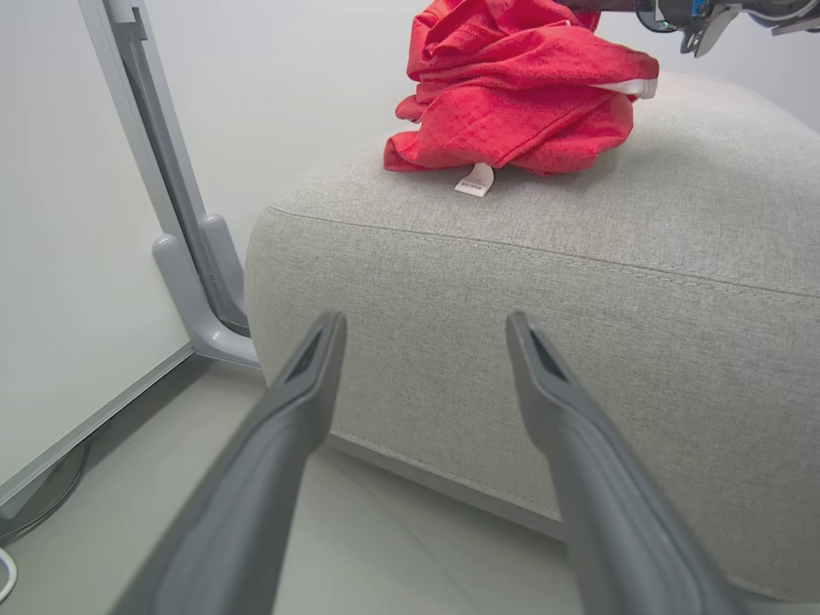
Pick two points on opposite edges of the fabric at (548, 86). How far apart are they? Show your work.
Physical size ≈ 18.0 cm
Edges: (420, 83), (654, 90)
Apparent size = √((654 − 420)² + (90 − 83)²) = 234 px
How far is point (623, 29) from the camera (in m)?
0.99
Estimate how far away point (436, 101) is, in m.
0.31
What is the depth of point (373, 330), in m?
0.33
